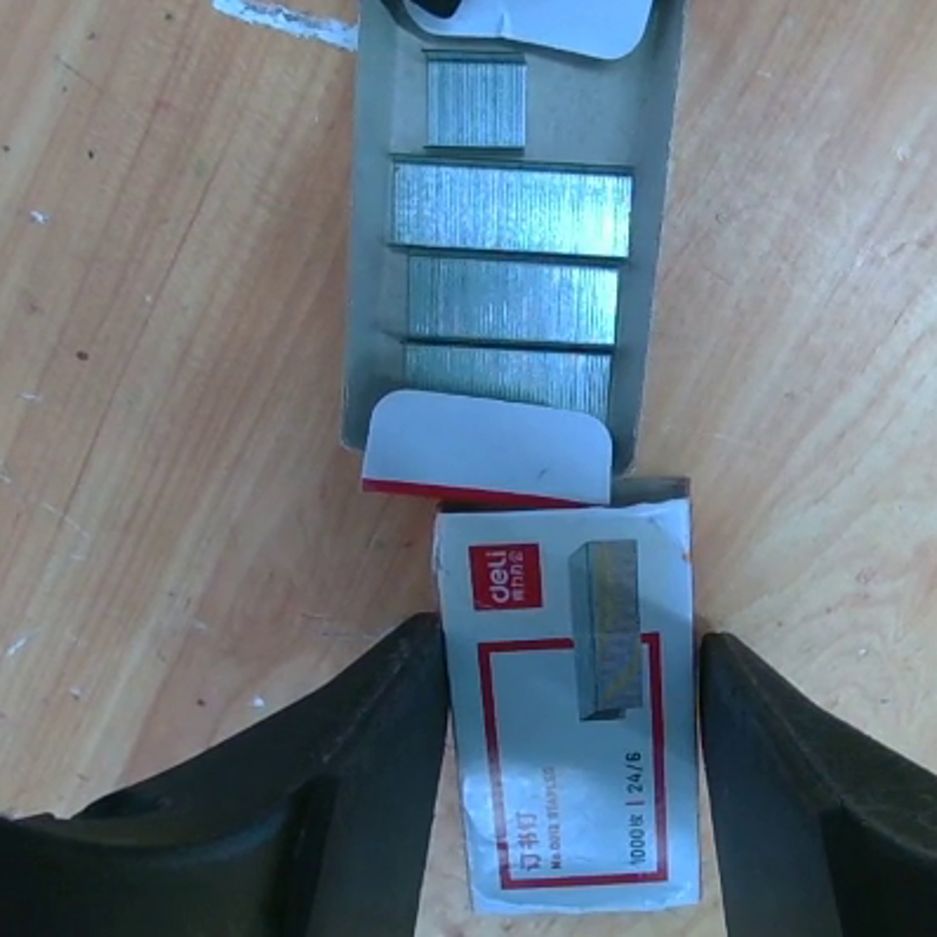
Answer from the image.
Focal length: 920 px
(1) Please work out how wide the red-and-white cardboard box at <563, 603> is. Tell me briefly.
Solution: Looks like 3.6 cm.
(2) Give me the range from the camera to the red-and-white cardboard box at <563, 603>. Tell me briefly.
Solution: Around 13.3 cm.
